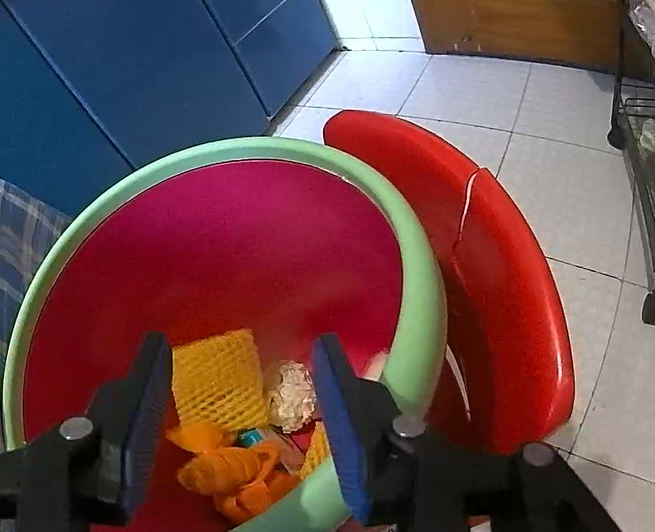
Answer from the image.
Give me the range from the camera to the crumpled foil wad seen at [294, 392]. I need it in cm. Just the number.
37.5
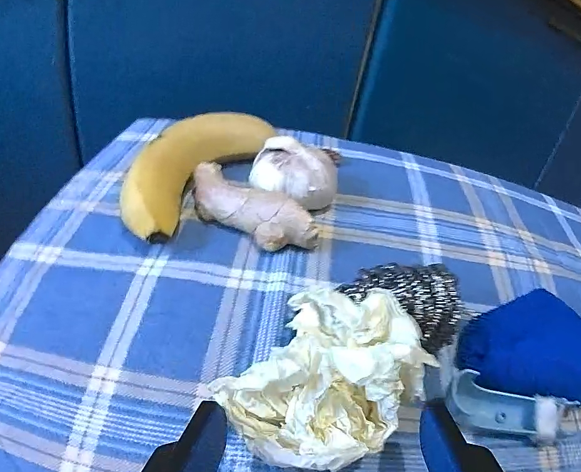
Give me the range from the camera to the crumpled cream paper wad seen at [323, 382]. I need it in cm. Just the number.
11.2
